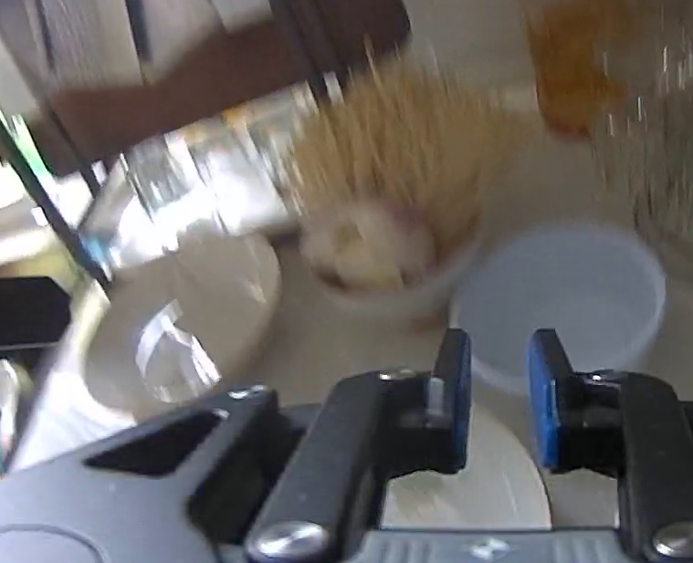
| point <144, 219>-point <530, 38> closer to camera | point <530, 38> |
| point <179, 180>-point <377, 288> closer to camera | point <377, 288> |
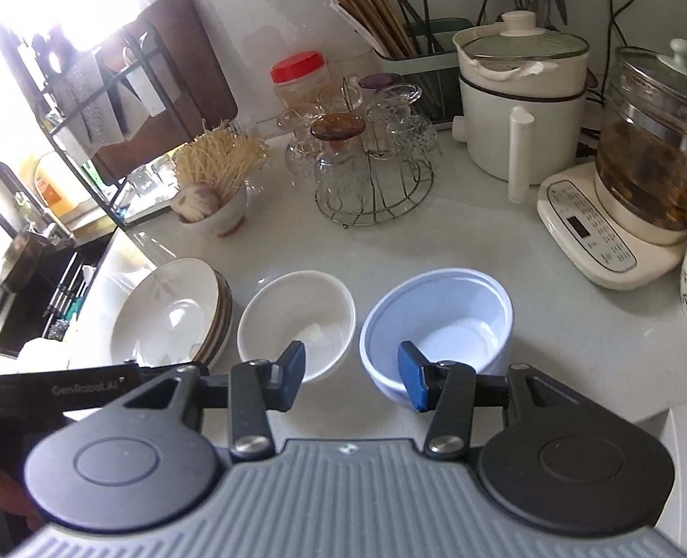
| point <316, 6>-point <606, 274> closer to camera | point <606, 274> |
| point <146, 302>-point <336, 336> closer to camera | point <336, 336> |
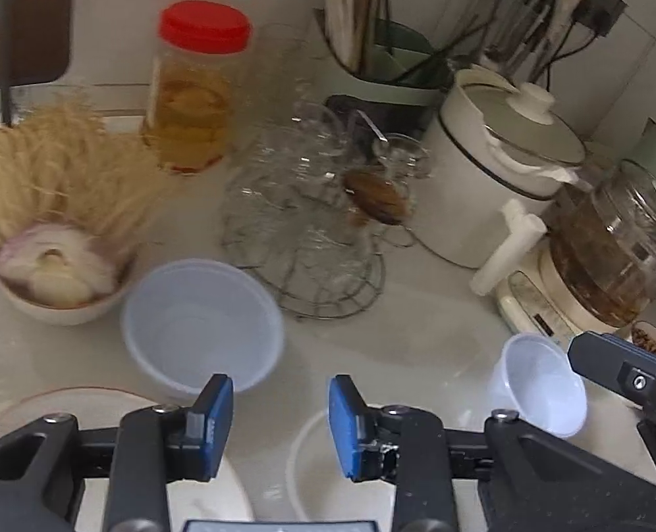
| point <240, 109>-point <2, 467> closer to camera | point <2, 467> |
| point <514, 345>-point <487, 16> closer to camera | point <514, 345> |
